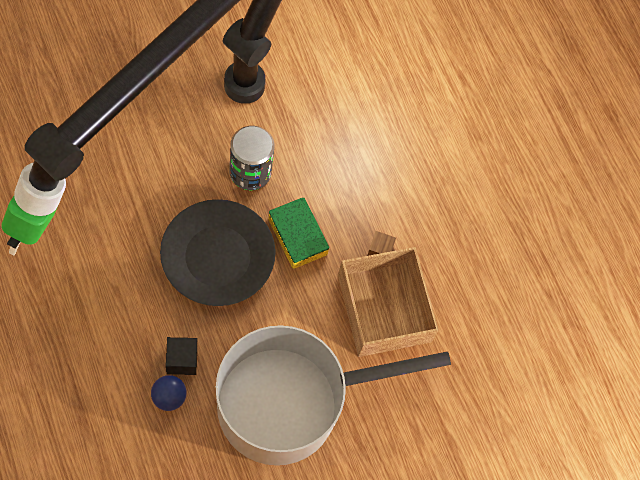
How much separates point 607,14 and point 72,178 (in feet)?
3.49

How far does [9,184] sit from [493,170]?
33.58 inches

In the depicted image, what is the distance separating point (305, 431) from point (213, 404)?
0.15 m

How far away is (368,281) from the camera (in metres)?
1.97

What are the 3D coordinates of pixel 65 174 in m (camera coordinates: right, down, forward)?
(-0.363, -0.094, 1.643)

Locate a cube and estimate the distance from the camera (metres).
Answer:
[381, 243], 1.959 metres

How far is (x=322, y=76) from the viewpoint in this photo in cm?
211.7

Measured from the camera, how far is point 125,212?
1.98 meters

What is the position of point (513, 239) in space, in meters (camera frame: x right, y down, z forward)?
(0.341, -0.001, 2.026)

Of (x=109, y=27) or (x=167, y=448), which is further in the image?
(x=109, y=27)

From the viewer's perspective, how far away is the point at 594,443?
6.227 feet

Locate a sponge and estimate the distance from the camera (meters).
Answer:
(298,232), 1.957 meters

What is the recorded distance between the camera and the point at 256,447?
1731mm

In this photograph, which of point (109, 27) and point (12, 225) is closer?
point (12, 225)

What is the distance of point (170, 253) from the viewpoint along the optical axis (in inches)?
76.41

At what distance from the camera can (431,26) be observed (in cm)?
217.9

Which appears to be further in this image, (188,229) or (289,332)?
(188,229)

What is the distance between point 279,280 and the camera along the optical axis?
195.7 cm

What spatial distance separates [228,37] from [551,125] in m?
0.62
